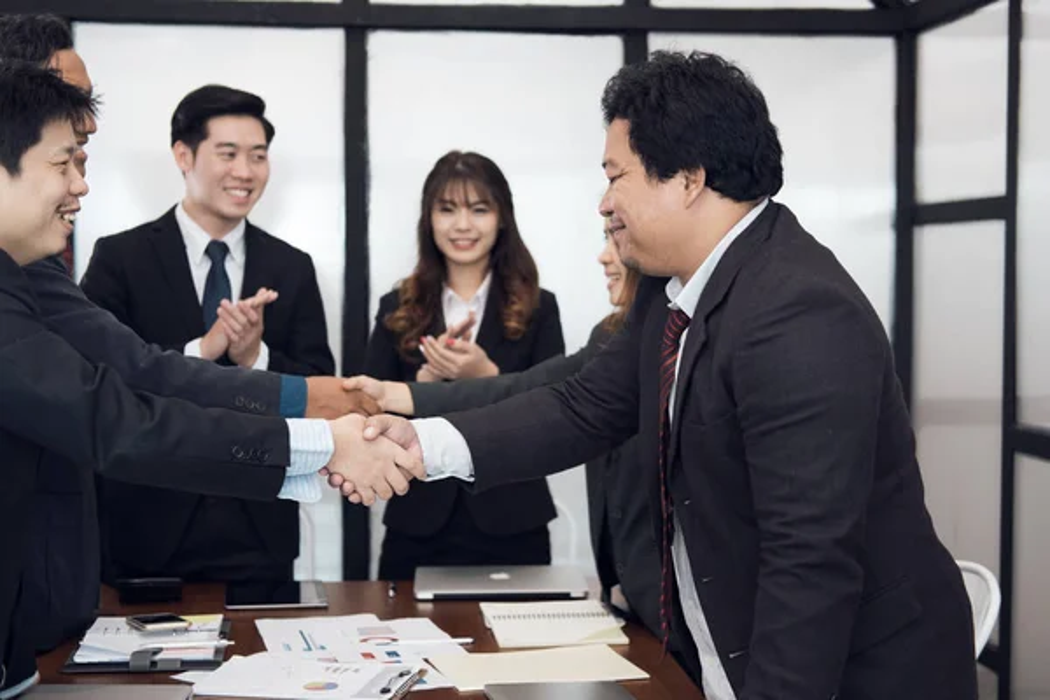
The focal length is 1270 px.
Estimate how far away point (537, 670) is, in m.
2.215
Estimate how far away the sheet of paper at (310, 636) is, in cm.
241.5
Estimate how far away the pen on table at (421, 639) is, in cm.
237.7
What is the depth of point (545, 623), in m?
2.475
